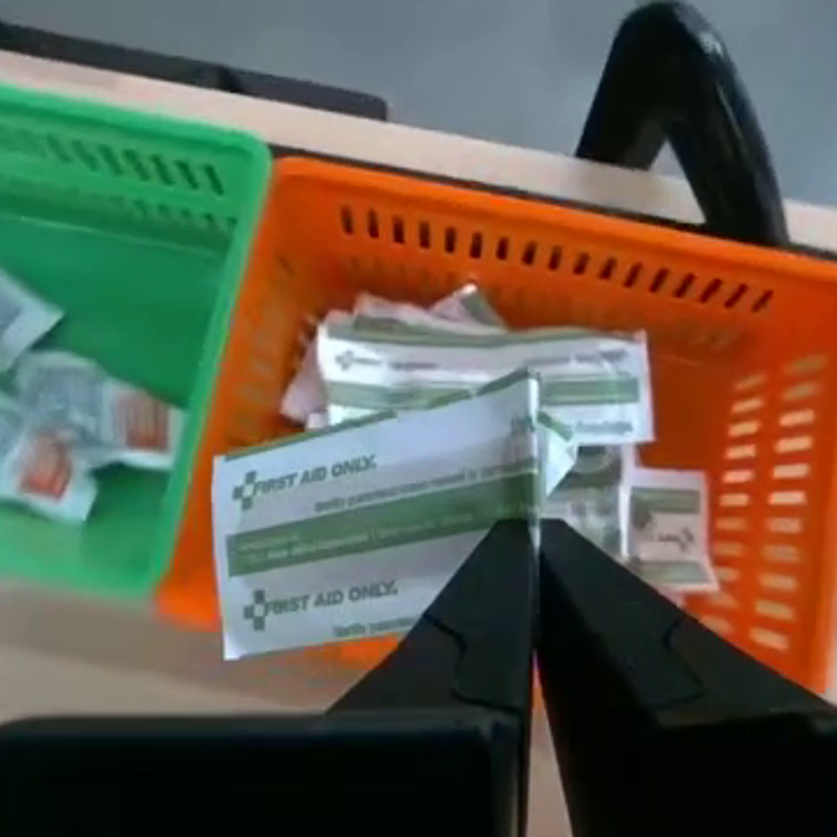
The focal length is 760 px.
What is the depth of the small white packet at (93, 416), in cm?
22.1
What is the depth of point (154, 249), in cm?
23.1
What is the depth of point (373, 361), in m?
0.20
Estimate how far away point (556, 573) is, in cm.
8.6
